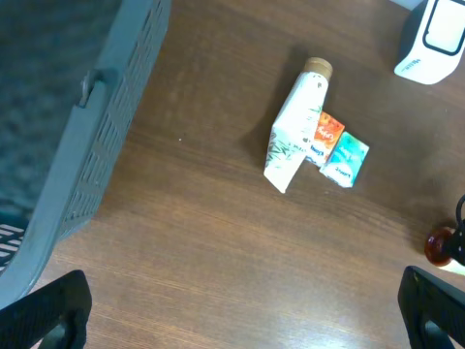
Prompt: After rotating the image 360 degrees, is the green packet @ column 341, row 168 on the left or right of the white barcode scanner?
Response: Left.

Prompt: In a horizontally mirrored copy of this shot, the white barcode scanner sits on which side of the green packet @ column 341, row 168, right or left?
Response: Left.

